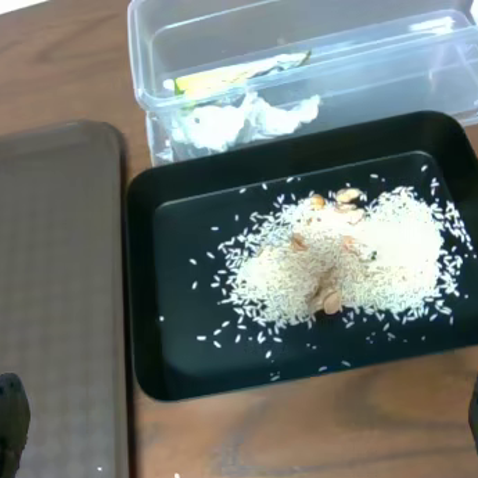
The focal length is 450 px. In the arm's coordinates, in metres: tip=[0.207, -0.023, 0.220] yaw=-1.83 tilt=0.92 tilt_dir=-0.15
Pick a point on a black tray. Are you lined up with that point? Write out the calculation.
Black tray: pixel (164, 374)
Spot straight below the gripper: (289, 459)
Offset right in the image ≈ -0.090 m
Offset up in the image ≈ 0.057 m
Image right, in the arm's axes = (cos(yaw), sin(yaw)) = (cos(-1.83), sin(-1.83)) = (-0.256, -0.967)
Image up, in the arm's axes = (-sin(yaw), cos(yaw)) = (0.967, -0.256)
Move = offset right × image right + offset up × image up = -0.090 × (-0.256, -0.967) + 0.057 × (0.967, -0.256) = (0.078, 0.072) m
Target = tip + move = (0.207, -0.023) + (0.078, 0.072) = (0.285, 0.049) m
Length of the move = √(0.078² + 0.072²) = 0.106 m
Lined up (within 0.02 m)? 0.106 ≥ 0.02, so no
